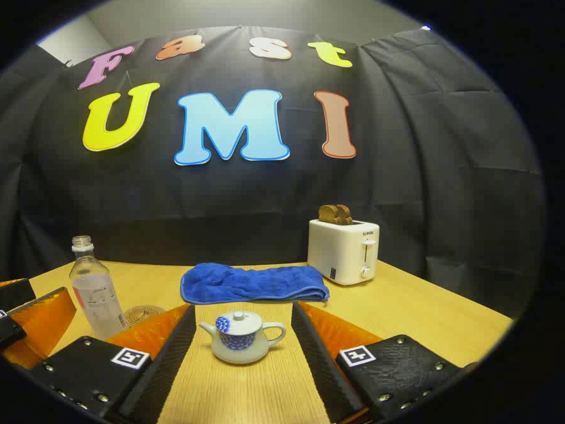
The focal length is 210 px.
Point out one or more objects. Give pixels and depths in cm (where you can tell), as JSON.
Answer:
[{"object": "bottle", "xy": [93, 290], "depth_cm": 13.8}, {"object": "round woven coaster", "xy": [145, 315]}, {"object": "small white teapot", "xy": [240, 337], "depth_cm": 18.6}, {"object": "white toaster", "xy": [345, 250], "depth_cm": 45.7}, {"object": "folded blue towel", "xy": [254, 283], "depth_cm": 43.8}]

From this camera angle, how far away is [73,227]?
44.3cm

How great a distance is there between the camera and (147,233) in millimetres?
549

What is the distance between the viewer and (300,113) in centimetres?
67.1

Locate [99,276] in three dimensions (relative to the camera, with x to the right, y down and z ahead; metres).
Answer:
(-0.212, 0.086, 0.151)

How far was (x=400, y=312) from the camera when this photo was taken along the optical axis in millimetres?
298

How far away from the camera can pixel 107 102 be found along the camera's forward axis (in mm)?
443

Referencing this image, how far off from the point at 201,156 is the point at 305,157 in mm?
350

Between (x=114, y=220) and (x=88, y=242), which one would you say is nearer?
(x=88, y=242)

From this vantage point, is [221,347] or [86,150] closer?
[221,347]

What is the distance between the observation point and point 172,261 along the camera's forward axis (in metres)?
0.580

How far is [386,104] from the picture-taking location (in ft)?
2.336

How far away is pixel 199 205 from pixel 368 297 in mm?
556

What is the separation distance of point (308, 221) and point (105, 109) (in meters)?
0.927

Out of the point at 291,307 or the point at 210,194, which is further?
the point at 210,194

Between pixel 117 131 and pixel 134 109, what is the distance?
0.361 feet

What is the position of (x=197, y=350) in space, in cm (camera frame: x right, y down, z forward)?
(-10.9, 22.4, 20.0)

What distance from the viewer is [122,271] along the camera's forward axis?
464 mm
